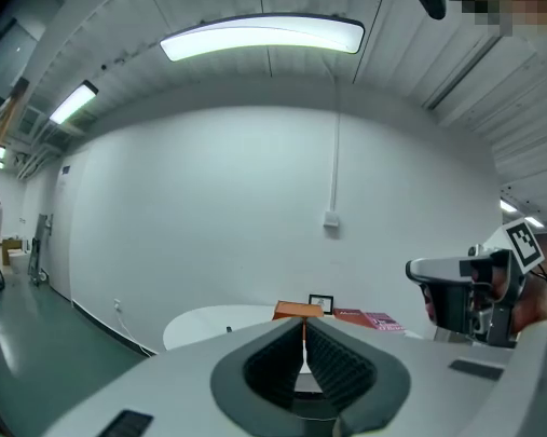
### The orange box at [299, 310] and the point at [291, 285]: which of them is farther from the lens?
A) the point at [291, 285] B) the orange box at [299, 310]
A

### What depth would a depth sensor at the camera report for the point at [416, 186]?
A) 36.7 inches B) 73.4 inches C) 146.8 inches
A

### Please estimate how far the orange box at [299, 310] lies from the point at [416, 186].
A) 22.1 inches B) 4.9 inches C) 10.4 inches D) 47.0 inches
D

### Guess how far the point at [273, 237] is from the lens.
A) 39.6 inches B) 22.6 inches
A

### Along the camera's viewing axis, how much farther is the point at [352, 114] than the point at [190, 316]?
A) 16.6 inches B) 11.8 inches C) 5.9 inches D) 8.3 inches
A

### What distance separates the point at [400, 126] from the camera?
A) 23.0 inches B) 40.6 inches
B

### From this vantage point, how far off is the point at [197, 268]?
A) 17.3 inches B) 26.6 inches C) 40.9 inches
C

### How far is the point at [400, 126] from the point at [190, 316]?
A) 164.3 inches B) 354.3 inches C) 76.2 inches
C

